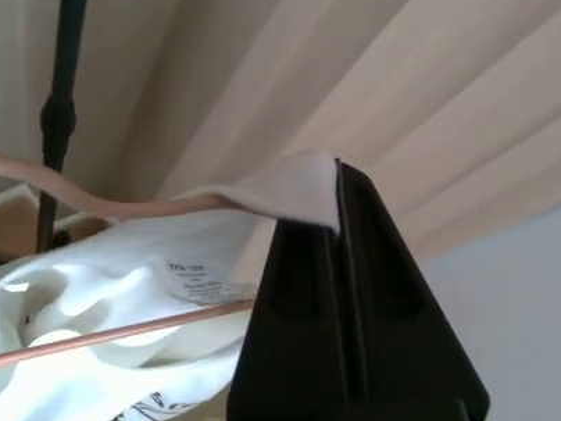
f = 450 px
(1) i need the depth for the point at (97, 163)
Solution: Around 103.0 centimeters
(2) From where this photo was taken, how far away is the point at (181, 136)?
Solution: Around 91.7 centimeters
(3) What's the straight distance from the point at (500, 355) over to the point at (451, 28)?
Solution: Around 75.4 centimeters
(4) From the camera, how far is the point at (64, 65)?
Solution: Around 41.6 centimeters
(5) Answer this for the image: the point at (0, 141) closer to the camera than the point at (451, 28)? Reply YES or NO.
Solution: NO
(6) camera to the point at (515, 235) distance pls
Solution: Around 104.1 centimeters
